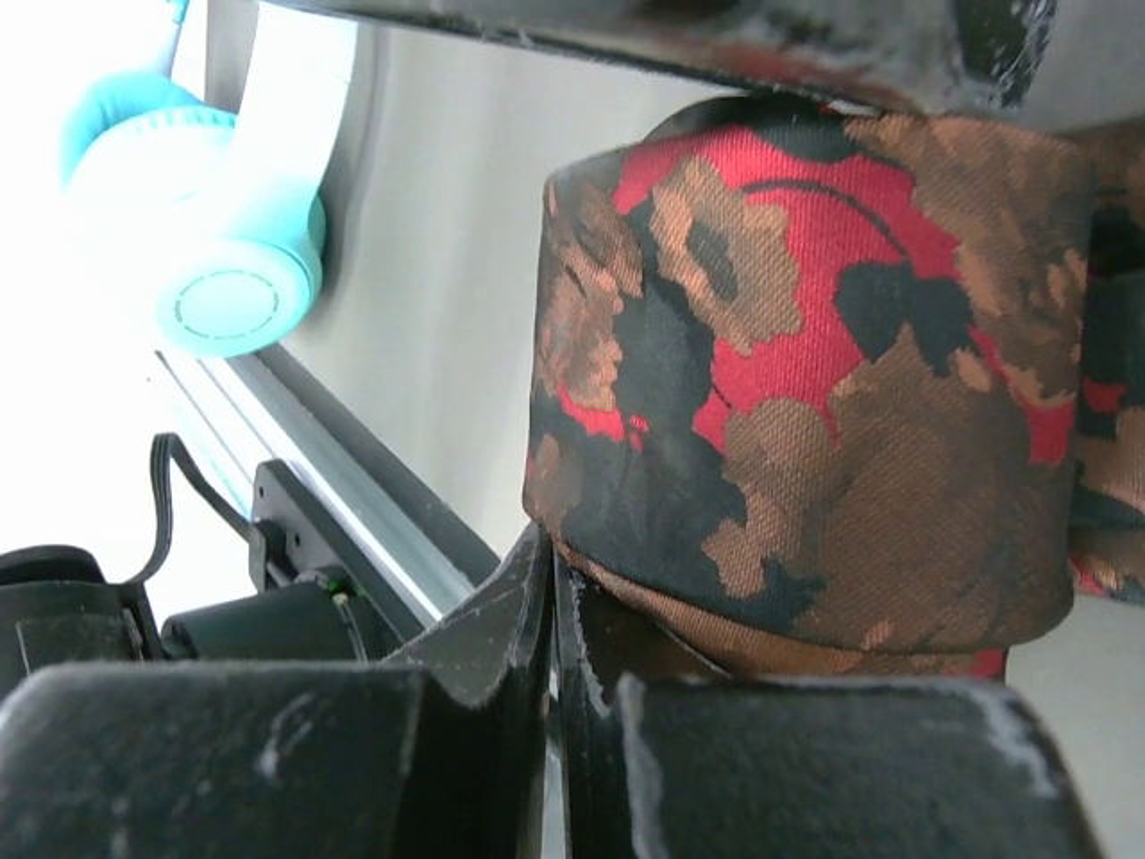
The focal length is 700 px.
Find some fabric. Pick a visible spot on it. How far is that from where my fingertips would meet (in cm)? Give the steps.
Where the fingertips would meet: pixel (554, 530), depth ≈ 14.9 cm
Fabric: pixel (809, 314), depth ≈ 7.5 cm
Forward = object depth − fingertip depth = 7.5 − 14.9 = -7.4 cm
Right of the fingertips ≈ 2.9 cm
Down from the fingertips ≈ -3.3 cm
Distance = √(forward² + right² + down²) = √((-7.4)² + 2.9² + (-3.3)²) = 8.6 cm
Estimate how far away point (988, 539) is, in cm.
7.9
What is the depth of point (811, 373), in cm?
7.6
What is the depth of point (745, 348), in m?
0.08
